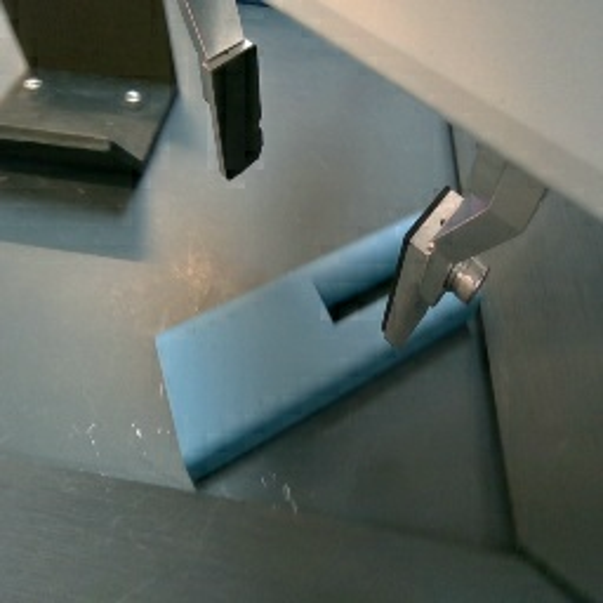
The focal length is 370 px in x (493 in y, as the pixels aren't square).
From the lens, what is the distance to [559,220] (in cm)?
17.4

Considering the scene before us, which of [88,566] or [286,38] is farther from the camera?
[286,38]

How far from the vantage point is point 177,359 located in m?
0.16

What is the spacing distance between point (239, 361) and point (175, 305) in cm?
5.6

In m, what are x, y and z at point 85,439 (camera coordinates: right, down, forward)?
(-0.092, 0.046, 0.160)

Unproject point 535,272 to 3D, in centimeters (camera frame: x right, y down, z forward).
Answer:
(11.5, -1.1, 17.3)

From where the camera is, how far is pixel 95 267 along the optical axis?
20.4 cm

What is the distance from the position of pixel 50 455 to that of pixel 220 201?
135 millimetres

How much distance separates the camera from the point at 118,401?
0.17 metres

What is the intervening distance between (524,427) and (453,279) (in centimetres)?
7.9

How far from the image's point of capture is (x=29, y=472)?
0.14 m

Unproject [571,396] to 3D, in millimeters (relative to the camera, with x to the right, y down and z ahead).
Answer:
(109, 28, 143)

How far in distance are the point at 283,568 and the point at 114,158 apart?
7.29 inches

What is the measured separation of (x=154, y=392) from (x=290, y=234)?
10.1cm

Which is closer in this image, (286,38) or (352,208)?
(352,208)

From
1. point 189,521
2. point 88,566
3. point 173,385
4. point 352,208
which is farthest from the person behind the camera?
point 352,208

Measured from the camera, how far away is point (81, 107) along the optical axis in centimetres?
26.1

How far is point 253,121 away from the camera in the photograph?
0.16 metres

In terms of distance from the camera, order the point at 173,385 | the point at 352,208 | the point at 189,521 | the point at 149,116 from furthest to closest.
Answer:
the point at 149,116, the point at 352,208, the point at 173,385, the point at 189,521

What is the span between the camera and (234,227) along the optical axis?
0.726ft

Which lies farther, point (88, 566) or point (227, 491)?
point (227, 491)

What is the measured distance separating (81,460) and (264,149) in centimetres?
17.9

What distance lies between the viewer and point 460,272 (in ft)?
0.35
